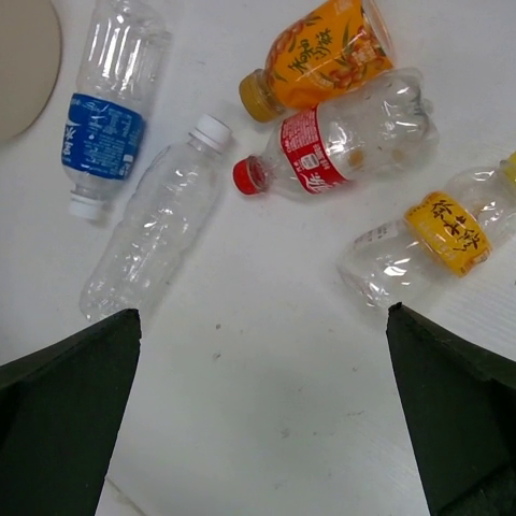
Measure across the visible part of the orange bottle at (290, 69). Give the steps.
Actual span ≈ 11.8 cm
Opposite edges: (240, 95), (383, 23)
Span in pixels = sqrt((383 - 240)^2 + (95 - 23)^2) = 160 px
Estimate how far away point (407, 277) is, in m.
0.303
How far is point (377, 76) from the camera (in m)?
0.299
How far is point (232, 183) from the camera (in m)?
0.386
